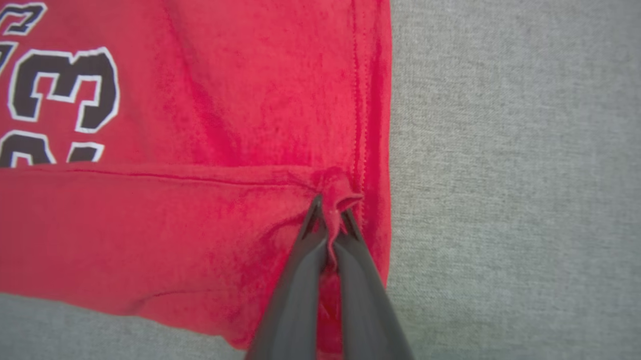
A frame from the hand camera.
Estimate, in the real 3D scene, the distance from the point at [584, 149] to the point at [109, 334]. No need to be exact.
approximately 9 inches

Estimate depth: the point at [502, 346]. No need to be exact.
approximately 4 inches

How far from the camera would you say the point at [64, 209] is? No need to be exact.
approximately 5 inches

please estimate depth for the point at [584, 149]
No need to be exact.
approximately 4 inches

Please compute the straight-line distance between the point at [502, 346] and the point at [356, 163]. No need to be exact.
approximately 4 inches

need distance the point at [298, 128] to the point at [403, 199]
No need to be exact.
approximately 2 inches

